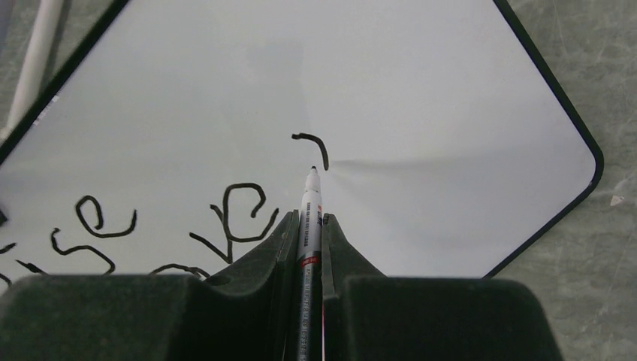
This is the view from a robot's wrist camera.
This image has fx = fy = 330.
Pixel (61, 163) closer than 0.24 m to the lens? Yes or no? Yes
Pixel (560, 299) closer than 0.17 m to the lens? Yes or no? No
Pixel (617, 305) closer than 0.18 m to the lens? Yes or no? No
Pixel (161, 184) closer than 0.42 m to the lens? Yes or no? Yes
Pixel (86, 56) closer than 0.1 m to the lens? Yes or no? No
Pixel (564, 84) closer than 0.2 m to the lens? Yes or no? No
